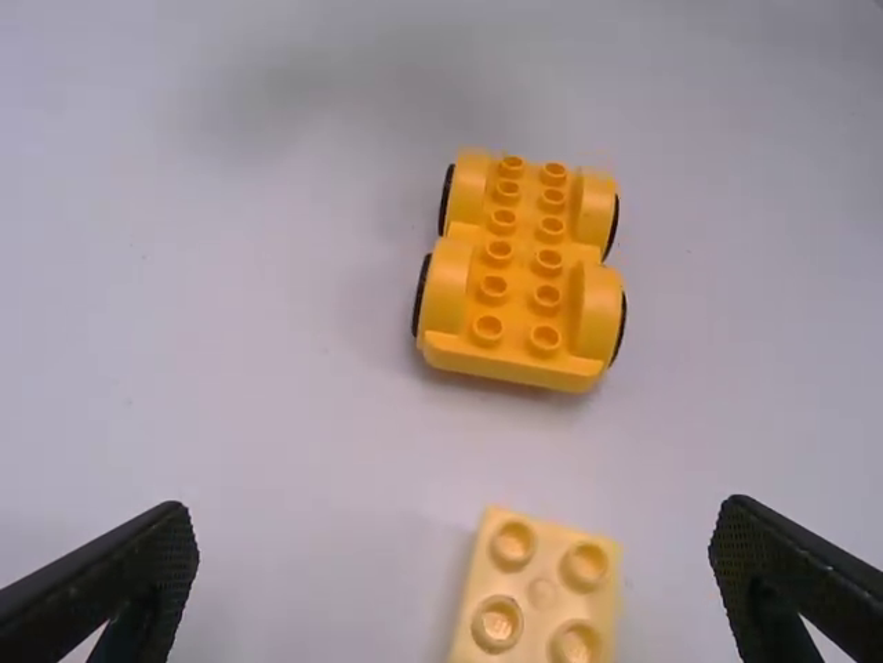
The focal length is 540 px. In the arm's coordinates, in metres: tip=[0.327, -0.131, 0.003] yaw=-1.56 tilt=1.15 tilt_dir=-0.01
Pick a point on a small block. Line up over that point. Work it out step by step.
Small block: pixel (538, 593)
Where the gripper would land: (449, 599)
Offset right in the image ≈ 0.019 m
Offset up in the image ≈ -0.004 m
Image right, in the arm's axes = (cos(yaw), sin(yaw)) = (cos(-1.56), sin(-1.56)) = (0.011, -1.000)
Image up, in the arm's axes = (-sin(yaw), cos(yaw)) = (1.000, 0.011)
Move = offset right * image right + offset up * image up = 0.019 * (0.011, -1.000) + (-0.004) * (1.000, 0.011) = (-0.004, -0.019) m
Goal = tip + move = (0.327, -0.131) + (-0.004, -0.019) = (0.323, -0.150) m
Distance to move = sqrt((-0.004)^2 + (-0.019)^2) = 0.019 m
Lined up before moving (within 0.02 m)? 0.019 < 0.02, so yes
